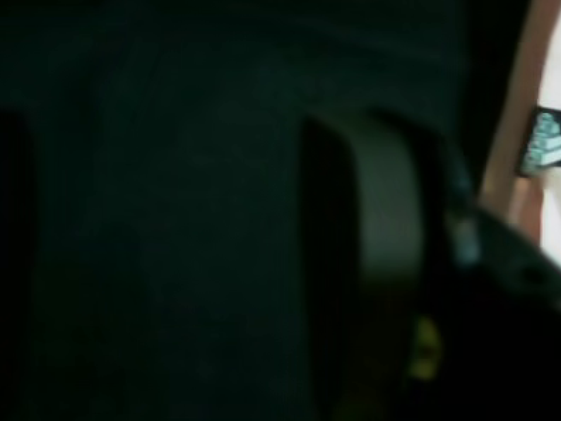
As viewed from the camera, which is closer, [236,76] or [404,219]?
[404,219]

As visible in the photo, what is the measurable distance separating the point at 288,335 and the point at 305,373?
0.012 meters

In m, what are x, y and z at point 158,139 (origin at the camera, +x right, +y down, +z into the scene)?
(-0.038, -0.022, 0.236)

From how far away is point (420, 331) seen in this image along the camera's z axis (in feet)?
0.300

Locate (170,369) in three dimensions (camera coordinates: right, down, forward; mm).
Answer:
(-35, 49, 237)

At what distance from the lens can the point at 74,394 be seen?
0.784 feet

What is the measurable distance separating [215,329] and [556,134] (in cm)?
11.1

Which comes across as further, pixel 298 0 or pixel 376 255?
pixel 298 0

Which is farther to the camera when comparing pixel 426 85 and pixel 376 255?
pixel 426 85

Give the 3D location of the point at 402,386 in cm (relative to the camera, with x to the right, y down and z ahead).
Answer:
(1.4, 2.1, 9.4)

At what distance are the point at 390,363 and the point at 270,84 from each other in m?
0.153

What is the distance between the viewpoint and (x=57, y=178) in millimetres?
238

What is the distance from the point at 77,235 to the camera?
238mm

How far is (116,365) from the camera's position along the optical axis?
23.8cm

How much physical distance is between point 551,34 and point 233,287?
4.47 inches

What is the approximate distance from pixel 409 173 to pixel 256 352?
0.505ft

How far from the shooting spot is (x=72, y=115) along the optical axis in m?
0.237

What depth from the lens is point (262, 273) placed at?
0.771 ft

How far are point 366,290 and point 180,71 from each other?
0.528 feet

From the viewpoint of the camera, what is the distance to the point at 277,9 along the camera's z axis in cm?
23.3

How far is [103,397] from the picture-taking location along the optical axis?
239 mm
